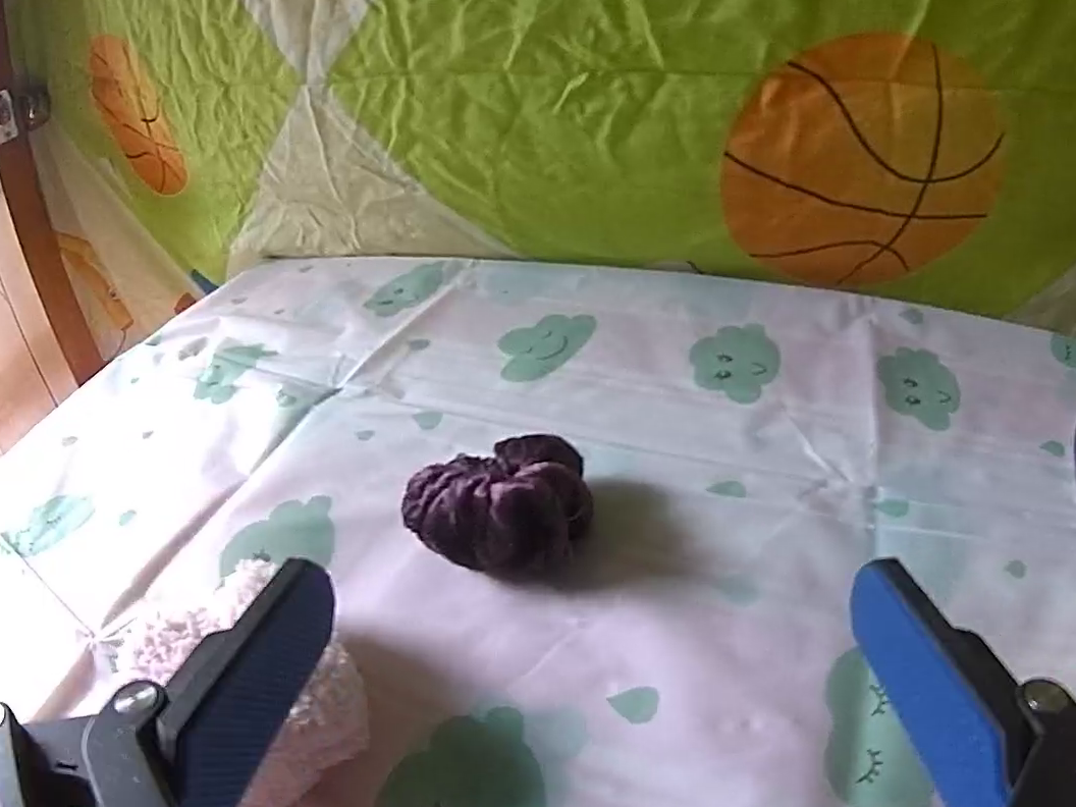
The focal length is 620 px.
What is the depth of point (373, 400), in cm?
28.4
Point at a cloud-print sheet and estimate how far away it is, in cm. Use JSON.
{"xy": [670, 709], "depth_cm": 15.3}
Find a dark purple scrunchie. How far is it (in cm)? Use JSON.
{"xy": [499, 500], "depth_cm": 18.2}
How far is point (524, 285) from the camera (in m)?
0.376
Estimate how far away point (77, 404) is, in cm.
30.0
